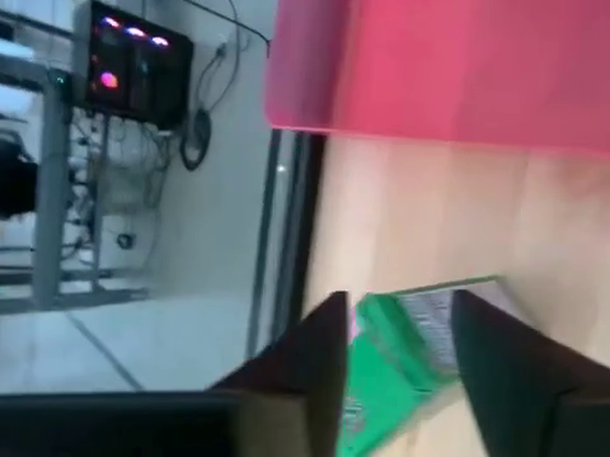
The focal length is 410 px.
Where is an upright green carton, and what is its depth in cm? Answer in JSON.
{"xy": [389, 362], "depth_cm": 13.6}
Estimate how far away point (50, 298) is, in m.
2.063
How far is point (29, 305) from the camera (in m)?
2.004
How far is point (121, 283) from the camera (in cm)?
253.6
